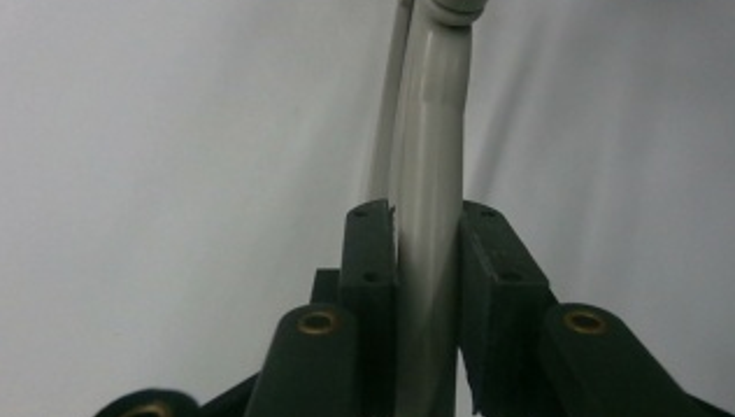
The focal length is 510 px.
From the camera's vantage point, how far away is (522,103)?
21.7cm

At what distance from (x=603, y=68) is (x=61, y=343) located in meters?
0.256

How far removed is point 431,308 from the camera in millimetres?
91

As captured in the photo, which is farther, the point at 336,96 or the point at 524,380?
the point at 336,96

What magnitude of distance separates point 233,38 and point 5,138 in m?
0.136

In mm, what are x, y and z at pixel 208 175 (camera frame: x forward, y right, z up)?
(234, -73, 15)

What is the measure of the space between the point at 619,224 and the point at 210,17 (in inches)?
9.47

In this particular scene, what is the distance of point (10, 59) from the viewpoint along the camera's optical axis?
0.312 m

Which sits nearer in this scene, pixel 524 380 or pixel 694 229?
pixel 524 380

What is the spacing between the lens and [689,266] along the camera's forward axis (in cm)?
17.0

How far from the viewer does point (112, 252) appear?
225mm

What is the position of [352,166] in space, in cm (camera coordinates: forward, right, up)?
(22.0, -0.6, 1.8)

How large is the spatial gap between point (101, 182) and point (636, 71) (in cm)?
25.1

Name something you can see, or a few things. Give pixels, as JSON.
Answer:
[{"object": "grey hanger bar", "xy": [433, 217]}]

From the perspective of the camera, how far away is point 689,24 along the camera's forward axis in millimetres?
219

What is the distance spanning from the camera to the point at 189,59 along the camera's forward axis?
0.277 m

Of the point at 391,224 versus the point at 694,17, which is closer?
the point at 391,224

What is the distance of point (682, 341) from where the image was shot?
0.159 metres
